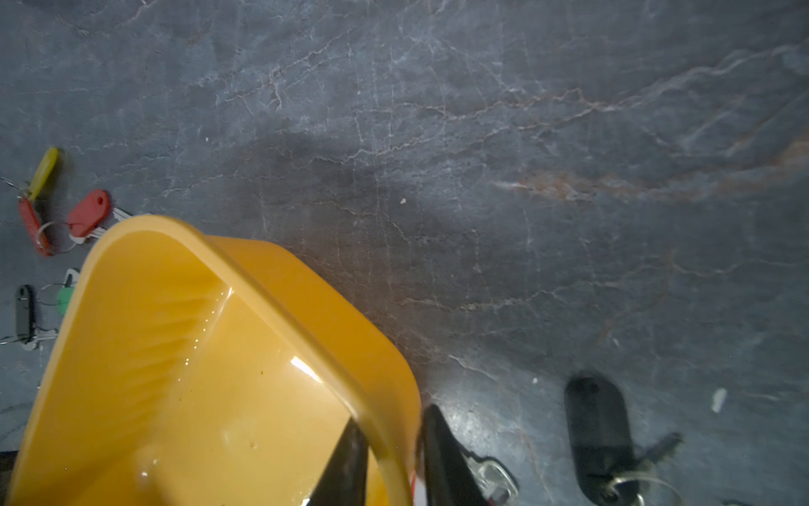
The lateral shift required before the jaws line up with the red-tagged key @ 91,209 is 237 mm to the left.
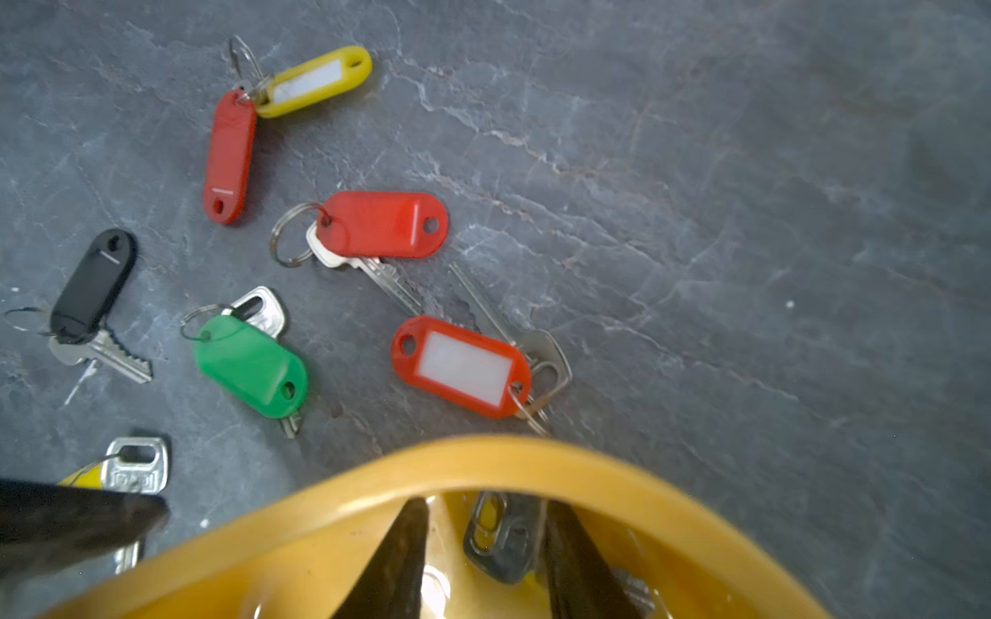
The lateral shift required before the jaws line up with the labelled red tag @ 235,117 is 97 mm to the left.
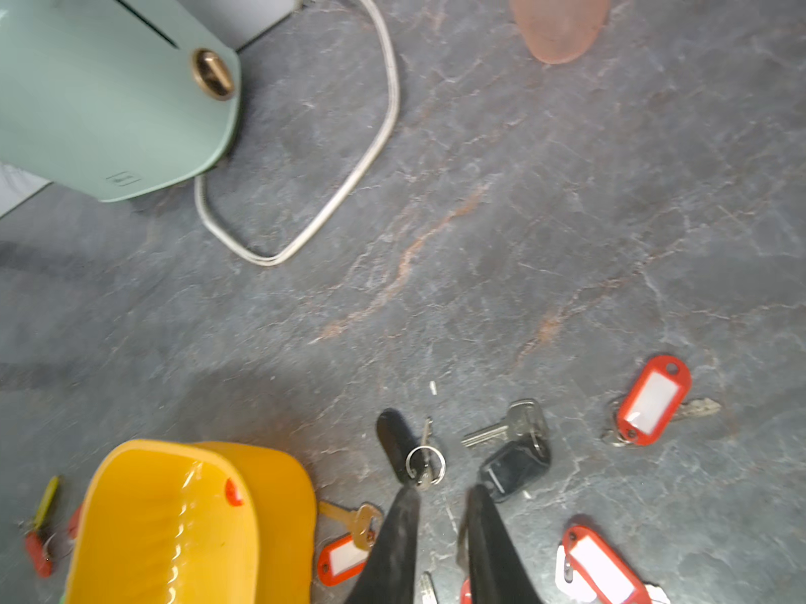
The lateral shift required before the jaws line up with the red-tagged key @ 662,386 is 119 mm to the right.
